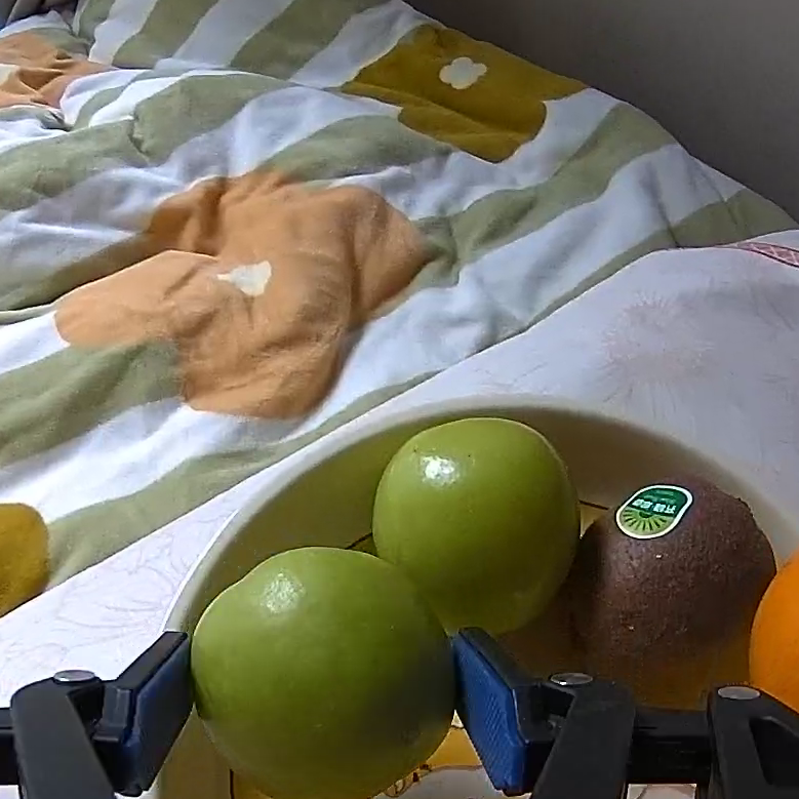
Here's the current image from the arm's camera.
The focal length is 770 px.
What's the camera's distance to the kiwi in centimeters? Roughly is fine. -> 18
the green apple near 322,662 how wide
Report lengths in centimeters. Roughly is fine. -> 5
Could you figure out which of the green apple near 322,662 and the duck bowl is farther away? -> duck bowl
